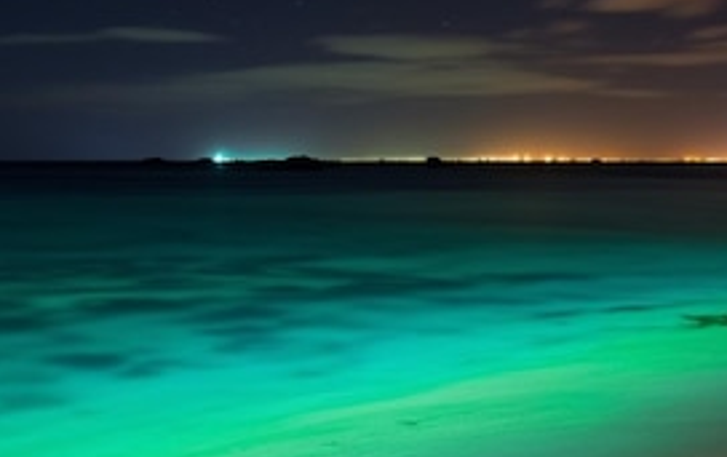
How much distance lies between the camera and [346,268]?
30.9m

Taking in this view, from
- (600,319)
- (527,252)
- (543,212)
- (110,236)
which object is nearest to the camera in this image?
(600,319)

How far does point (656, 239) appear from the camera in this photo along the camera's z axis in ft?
135

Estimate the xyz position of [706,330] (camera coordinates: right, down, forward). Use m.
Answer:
(5.32, 1.58, 16.54)

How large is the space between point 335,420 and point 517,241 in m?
30.5

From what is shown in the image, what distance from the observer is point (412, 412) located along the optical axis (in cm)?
1102

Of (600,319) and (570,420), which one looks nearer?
(570,420)

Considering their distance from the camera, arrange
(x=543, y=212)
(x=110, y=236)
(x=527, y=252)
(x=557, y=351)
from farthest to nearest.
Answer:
(x=543, y=212) → (x=110, y=236) → (x=527, y=252) → (x=557, y=351)

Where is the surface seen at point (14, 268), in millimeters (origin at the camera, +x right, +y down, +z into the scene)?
(-10186, 1191, 31206)

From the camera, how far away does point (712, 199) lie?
8036cm

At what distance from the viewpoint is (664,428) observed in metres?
8.89

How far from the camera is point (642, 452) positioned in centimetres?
804

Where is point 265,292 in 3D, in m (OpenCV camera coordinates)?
(-2.30, 1.53, 25.20)

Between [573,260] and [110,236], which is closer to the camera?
[573,260]

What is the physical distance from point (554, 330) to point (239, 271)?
1340cm

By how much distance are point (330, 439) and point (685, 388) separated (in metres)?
3.87

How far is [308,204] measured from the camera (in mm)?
76696

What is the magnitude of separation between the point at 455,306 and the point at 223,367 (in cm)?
806

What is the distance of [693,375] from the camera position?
11952 mm

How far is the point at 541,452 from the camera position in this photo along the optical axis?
8.25 m

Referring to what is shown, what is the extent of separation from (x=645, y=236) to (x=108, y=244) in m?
21.0

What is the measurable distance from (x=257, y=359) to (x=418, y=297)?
823cm

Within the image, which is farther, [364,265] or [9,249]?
[9,249]
